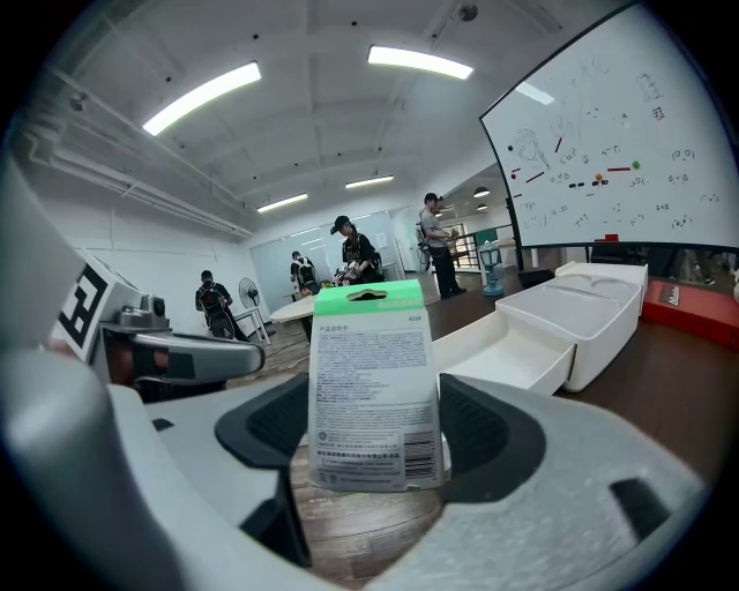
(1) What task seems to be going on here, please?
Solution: Picking up a small box
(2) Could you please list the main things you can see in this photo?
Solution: A gripper holding a small printed box, white bins, a red box, a whiteboard, a fan, ceiling lights and several people in a room.
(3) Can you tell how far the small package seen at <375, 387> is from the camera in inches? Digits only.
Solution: 3
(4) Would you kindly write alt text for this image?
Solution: A fisheye view of a gripper holding a green and white package in a workroom where people stand in the background.
